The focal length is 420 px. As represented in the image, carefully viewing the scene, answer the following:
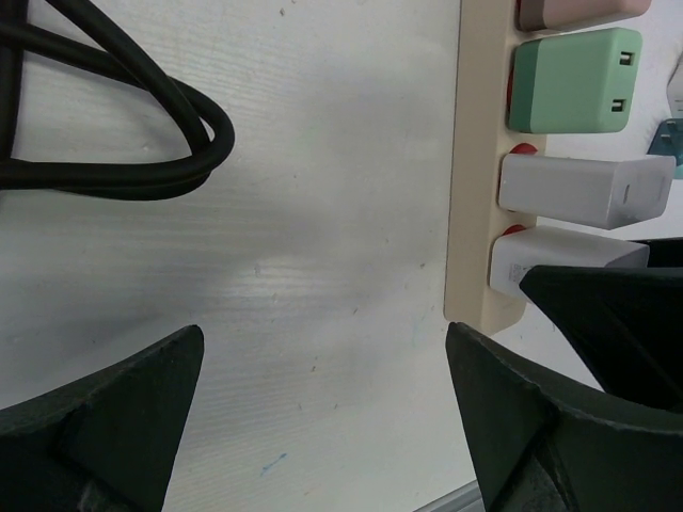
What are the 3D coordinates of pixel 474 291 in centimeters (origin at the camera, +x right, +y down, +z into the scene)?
(7.1, 1.8, 23.6)

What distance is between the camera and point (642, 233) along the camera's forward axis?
417mm

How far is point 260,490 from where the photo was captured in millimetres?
212

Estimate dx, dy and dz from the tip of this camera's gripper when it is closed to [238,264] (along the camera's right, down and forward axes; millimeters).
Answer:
(-38, -23, 25)

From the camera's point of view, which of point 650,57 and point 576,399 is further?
point 650,57

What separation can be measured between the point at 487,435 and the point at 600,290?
99mm

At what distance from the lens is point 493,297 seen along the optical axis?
0.235m

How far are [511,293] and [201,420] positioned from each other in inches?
6.42

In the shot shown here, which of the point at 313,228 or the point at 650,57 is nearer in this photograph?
the point at 313,228

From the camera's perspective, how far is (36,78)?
0.396ft

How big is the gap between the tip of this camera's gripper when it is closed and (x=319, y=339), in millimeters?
63

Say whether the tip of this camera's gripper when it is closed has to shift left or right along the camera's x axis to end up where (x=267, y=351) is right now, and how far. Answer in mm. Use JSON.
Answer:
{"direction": "left", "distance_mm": 29}

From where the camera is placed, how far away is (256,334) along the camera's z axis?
0.187 metres

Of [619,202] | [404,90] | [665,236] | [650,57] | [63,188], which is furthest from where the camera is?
[665,236]

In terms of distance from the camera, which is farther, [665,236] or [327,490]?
[665,236]

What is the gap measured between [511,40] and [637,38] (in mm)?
49

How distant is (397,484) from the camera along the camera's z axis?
283 millimetres

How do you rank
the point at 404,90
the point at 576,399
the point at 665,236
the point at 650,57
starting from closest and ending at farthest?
the point at 576,399 < the point at 404,90 < the point at 650,57 < the point at 665,236

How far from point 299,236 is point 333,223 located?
0.061 ft

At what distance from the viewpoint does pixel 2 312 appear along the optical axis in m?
0.130

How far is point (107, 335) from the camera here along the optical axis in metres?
0.150

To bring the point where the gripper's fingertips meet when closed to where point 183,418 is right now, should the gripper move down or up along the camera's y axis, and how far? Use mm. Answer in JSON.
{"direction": "down", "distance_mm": 24}

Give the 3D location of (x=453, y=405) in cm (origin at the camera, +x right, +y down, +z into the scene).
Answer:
(7.5, 10.6, 29.9)

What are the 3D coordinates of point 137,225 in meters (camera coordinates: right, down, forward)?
(-0.075, -0.012, 0.146)

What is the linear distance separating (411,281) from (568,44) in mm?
134

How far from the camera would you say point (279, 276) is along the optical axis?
7.31 inches

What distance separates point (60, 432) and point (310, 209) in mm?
131
